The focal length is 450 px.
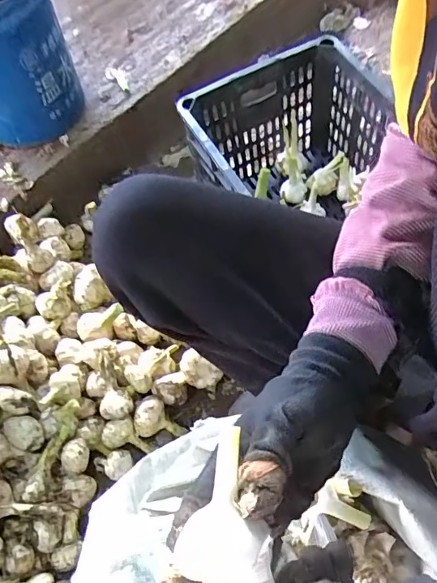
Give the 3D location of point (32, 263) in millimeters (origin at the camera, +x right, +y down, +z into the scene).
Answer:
(-320, -38, 830)

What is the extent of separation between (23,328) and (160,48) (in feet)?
2.322

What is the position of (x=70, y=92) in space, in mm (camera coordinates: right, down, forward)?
(-269, -356, 951)

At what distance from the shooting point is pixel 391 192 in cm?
34.2

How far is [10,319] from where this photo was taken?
75.7cm

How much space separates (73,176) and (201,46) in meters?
0.423

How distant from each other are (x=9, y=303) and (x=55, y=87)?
1.350 feet

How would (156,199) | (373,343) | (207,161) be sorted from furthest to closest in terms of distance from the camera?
(207,161)
(156,199)
(373,343)

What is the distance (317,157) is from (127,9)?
572 millimetres

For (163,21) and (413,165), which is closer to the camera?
(413,165)

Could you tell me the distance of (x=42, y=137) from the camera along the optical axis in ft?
3.234

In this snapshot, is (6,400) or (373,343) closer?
(373,343)

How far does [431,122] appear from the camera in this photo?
28.0 centimetres

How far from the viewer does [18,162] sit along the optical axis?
950 millimetres

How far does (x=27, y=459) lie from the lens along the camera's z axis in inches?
25.12

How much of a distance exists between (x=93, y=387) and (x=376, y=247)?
0.519m

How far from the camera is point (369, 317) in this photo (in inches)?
12.16

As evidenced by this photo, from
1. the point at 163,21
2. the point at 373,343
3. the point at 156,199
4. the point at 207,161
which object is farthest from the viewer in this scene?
the point at 163,21

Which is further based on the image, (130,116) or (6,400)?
(130,116)

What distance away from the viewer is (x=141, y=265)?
401mm

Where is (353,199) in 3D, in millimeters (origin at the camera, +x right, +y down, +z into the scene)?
(253, -161, 866)

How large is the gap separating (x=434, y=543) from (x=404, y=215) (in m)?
0.264

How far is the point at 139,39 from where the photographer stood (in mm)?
1116
